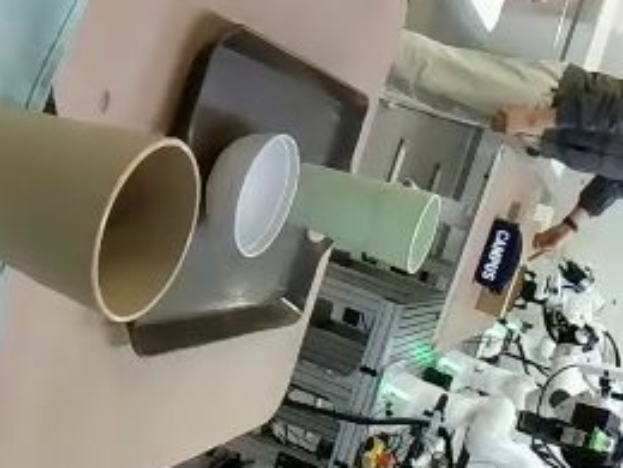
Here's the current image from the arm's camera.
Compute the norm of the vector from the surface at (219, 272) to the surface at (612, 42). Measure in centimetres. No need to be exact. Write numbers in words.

three hundred fifty-eight centimetres

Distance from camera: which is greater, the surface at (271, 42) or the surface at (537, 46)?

the surface at (537, 46)

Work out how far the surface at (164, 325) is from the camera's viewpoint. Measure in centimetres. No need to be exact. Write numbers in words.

seventy-nine centimetres

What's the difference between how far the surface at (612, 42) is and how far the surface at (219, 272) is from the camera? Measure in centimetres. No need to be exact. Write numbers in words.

three hundred ten centimetres

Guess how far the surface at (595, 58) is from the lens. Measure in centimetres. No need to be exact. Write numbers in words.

three hundred fifty centimetres

